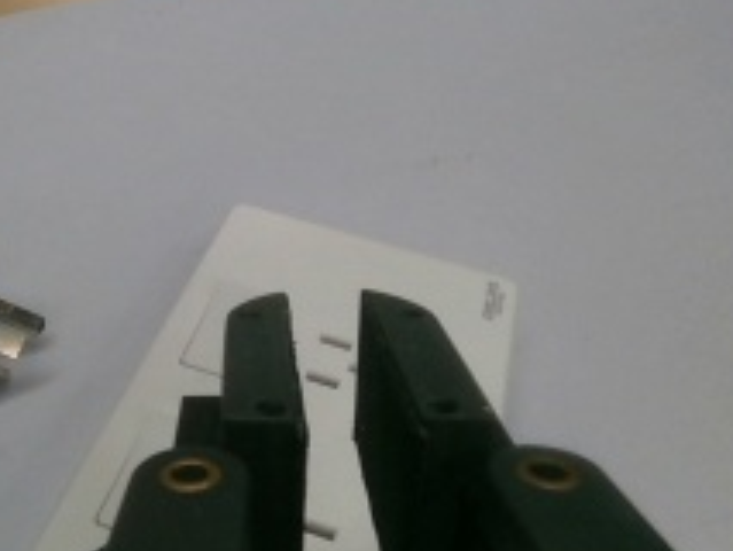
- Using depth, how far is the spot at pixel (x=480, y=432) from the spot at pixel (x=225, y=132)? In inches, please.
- The segment joining the spot at pixel (x=480, y=432) and the spot at pixel (x=225, y=132) has a length of 9 in.
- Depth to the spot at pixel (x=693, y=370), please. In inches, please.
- Relative to the camera, the spot at pixel (x=693, y=370) sits at a depth of 9 in.
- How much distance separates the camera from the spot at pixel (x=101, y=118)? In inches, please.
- The spot at pixel (x=101, y=118) appears at a camera distance of 11 in.
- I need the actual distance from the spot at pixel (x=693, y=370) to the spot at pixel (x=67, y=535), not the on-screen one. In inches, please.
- As the crow flies, the spot at pixel (x=693, y=370) to the spot at pixel (x=67, y=535) is 7 in.
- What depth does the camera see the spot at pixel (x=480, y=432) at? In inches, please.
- From where the picture was taken, the spot at pixel (x=480, y=432) is about 3 in away.
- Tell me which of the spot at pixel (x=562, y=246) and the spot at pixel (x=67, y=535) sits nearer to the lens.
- Out of the spot at pixel (x=562, y=246) and the spot at pixel (x=67, y=535), closest to the camera is the spot at pixel (x=67, y=535).
